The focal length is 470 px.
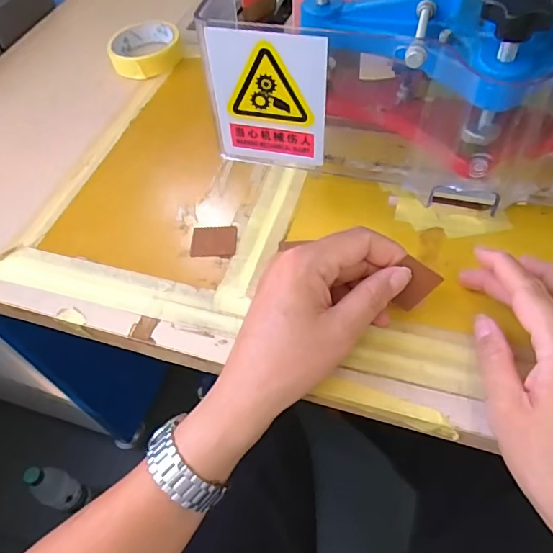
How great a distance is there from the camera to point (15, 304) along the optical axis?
0.39 m

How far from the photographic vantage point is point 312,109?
324 millimetres

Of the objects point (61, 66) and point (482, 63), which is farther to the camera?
point (61, 66)

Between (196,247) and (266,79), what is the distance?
0.510ft

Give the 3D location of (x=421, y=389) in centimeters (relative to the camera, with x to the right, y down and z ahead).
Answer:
(10.0, 7.8, 32.5)

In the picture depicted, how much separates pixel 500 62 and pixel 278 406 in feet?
0.79

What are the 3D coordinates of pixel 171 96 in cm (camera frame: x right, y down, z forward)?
(-12.2, -20.8, 54.8)

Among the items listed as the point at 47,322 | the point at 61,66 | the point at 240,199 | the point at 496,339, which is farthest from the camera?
the point at 61,66

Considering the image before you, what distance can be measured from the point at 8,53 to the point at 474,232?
628 millimetres

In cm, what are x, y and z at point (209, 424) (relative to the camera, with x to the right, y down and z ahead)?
(-4.1, 9.2, 29.4)

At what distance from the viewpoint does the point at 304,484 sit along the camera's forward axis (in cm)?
62.3

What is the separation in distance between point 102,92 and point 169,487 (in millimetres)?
501

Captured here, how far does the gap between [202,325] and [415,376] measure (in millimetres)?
162

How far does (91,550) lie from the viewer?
286 millimetres

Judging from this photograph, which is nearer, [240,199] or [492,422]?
[492,422]

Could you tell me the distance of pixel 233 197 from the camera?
0.45m

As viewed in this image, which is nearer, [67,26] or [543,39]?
[543,39]

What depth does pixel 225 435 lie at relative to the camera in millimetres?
289

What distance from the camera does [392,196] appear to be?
1.391 ft

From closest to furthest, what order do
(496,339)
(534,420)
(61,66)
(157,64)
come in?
(534,420) < (496,339) < (157,64) < (61,66)

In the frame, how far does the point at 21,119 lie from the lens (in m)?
0.56

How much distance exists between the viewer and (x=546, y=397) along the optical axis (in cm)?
25.9

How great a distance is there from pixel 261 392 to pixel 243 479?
1.015 feet
